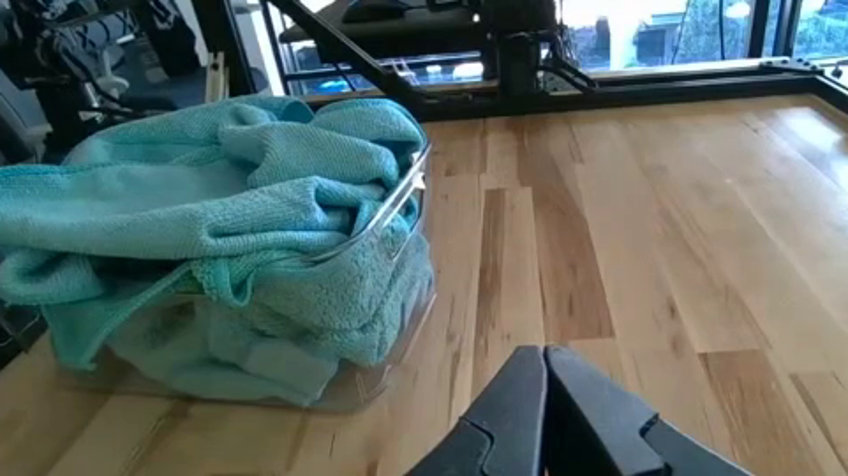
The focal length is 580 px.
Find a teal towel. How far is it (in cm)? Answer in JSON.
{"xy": [159, 233], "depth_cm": 24.3}
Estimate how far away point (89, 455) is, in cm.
30.6
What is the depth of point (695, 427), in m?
0.289
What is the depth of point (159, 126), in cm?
34.4
